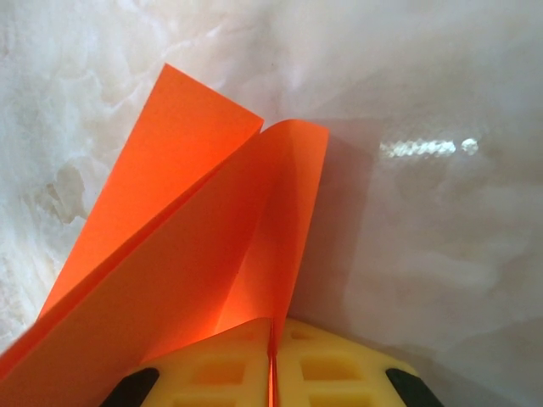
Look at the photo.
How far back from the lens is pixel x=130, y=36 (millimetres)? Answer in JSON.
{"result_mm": 103}
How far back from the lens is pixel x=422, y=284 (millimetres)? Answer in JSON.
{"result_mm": 68}
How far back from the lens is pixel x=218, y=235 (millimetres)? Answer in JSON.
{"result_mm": 81}
